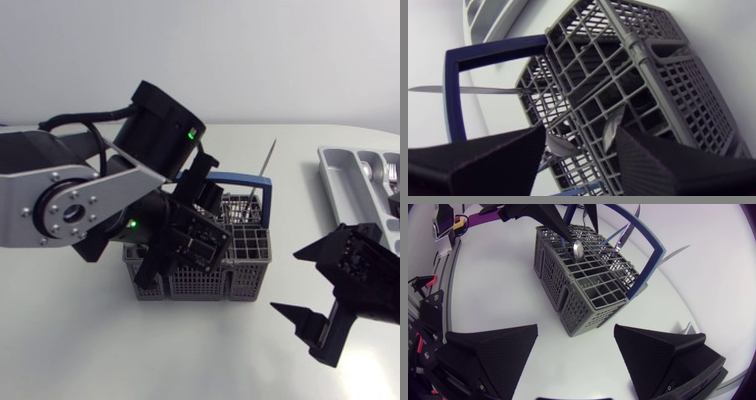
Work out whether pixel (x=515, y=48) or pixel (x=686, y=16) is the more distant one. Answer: pixel (x=686, y=16)
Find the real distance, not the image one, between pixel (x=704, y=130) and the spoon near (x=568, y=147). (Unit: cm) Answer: 10.3
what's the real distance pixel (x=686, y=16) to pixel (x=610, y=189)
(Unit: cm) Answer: 18.3
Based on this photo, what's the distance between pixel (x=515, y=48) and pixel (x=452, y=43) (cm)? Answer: 76.4
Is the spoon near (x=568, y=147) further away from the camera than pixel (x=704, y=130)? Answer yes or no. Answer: Yes
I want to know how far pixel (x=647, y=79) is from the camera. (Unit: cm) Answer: 12.9
